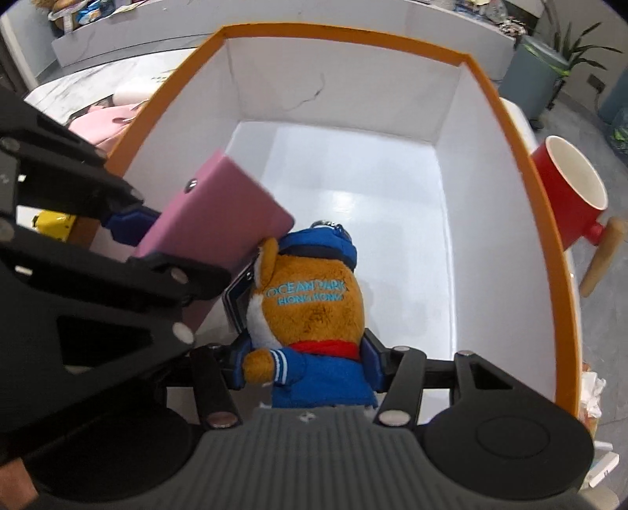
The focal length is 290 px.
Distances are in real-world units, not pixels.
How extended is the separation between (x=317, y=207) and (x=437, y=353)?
0.150 metres

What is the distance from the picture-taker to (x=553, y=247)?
0.338 feet

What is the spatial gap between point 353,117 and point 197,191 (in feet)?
0.738

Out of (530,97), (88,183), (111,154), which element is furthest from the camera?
(530,97)

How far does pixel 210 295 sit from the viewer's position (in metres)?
0.130

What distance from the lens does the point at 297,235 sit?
0.137 meters

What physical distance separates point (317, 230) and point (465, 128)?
167 millimetres

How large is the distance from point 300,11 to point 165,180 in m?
1.568

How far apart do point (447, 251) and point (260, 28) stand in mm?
248

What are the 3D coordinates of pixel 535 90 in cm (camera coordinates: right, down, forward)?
(97.2, -75.0, 81.8)

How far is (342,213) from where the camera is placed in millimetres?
239

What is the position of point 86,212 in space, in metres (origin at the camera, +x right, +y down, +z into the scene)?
(-0.094, -0.021, 0.095)

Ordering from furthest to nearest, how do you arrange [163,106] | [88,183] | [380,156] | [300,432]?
[380,156]
[163,106]
[88,183]
[300,432]

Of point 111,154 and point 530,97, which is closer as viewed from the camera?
point 111,154

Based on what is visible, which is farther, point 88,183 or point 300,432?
point 88,183

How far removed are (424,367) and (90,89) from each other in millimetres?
637

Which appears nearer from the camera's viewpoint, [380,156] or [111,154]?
[111,154]

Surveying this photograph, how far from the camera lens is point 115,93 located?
0.928ft

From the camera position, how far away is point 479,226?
0.180 meters

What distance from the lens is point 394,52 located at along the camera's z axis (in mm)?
197

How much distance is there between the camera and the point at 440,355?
0.630 feet

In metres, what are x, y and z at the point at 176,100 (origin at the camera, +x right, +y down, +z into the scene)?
(-0.091, -0.110, 0.161)

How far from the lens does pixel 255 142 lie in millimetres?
273
